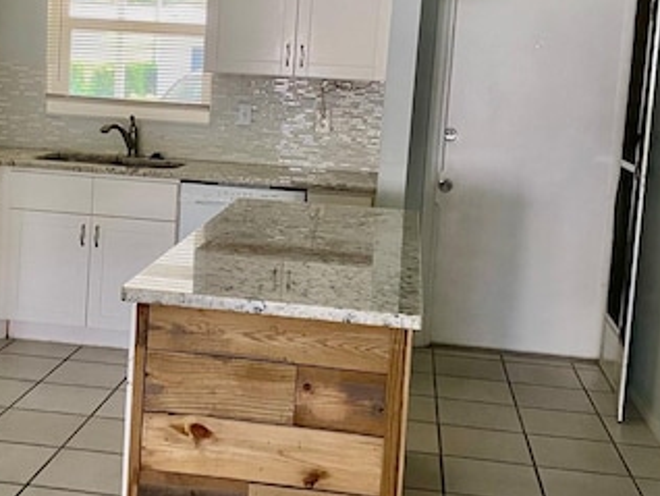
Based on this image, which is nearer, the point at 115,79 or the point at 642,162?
the point at 642,162

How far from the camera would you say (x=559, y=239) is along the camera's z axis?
16.0ft

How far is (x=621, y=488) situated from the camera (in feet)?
11.4

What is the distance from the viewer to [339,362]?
6.77 feet

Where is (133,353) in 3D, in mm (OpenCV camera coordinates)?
(-437, 235, 2067)

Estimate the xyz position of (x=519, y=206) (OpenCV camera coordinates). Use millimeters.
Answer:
(953, -217, 4851)

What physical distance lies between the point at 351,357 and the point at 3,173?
2.76m

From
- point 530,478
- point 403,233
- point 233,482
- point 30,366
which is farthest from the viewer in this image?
point 30,366

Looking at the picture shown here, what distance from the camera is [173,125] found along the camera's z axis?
4802 millimetres

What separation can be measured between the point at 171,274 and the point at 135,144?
2.72 meters

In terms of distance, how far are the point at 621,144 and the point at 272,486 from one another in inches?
125

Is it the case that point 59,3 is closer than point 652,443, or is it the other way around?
point 652,443

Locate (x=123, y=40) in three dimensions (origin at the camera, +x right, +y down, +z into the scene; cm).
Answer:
(-109, -110, 480)

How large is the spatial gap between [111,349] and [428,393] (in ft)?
4.94

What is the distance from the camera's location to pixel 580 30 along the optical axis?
468 cm

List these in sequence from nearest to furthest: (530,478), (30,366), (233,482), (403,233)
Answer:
(233,482), (403,233), (530,478), (30,366)

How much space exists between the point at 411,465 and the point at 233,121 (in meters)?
2.09

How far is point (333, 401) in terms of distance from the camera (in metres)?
2.08

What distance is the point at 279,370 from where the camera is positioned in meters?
2.08

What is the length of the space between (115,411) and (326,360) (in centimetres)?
187

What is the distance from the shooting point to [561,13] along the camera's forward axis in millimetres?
4671

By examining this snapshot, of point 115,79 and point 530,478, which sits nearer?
point 530,478

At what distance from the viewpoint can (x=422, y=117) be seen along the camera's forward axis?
15.7 ft
